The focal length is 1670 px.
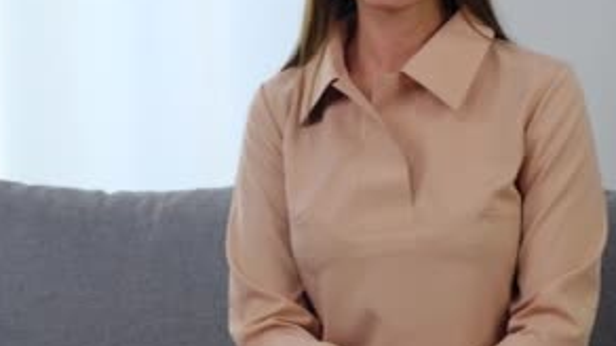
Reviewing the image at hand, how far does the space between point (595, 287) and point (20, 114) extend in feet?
7.16

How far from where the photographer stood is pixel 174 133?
377cm

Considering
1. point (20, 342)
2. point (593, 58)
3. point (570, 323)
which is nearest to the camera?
point (570, 323)

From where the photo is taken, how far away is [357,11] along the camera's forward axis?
7.02ft

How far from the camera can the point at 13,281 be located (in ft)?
8.57

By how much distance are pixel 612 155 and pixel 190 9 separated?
1.00 m

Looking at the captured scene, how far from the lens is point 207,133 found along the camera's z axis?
3.76 meters

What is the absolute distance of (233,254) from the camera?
6.80ft

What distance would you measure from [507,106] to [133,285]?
2.65ft

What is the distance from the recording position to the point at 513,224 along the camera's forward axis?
193 centimetres

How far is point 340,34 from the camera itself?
213 centimetres

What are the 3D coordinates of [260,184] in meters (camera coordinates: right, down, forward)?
(-0.06, 0.01, 2.08)

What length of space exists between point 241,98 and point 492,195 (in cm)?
188

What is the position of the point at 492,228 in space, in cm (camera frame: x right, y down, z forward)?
(21, 6, 191)

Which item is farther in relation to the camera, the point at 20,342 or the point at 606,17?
the point at 606,17

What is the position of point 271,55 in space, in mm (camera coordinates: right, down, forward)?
(-83, -264, 3751)

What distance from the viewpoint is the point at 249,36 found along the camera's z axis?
12.3 ft

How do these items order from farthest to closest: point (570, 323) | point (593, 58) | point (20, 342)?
point (593, 58) → point (20, 342) → point (570, 323)

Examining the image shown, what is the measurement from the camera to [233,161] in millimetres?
3744

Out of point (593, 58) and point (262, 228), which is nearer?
point (262, 228)

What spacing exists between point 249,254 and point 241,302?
6 centimetres

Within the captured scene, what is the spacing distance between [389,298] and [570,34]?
1.96m

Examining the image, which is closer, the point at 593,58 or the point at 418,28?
the point at 418,28
